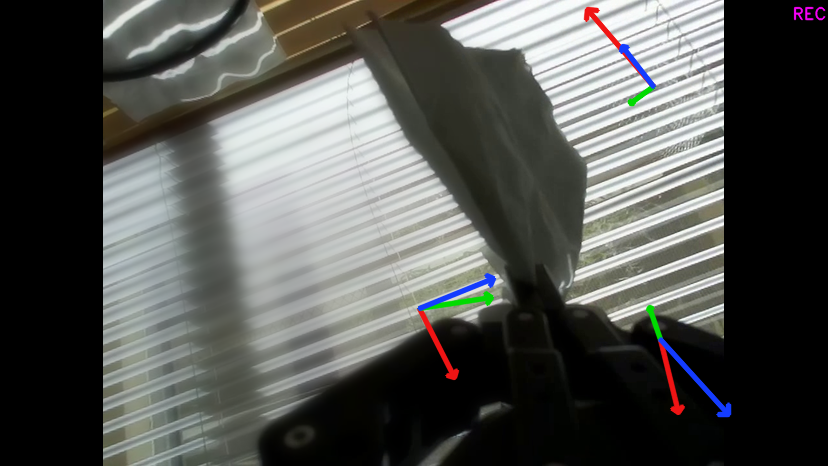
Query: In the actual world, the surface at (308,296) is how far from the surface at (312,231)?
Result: 2.6in
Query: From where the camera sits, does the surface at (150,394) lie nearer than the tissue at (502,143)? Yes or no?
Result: no
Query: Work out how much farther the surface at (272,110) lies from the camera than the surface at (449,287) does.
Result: 3.2in
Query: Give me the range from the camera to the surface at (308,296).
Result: 18.2in
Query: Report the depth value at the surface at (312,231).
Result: 18.9in
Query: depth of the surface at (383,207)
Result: 18.6in
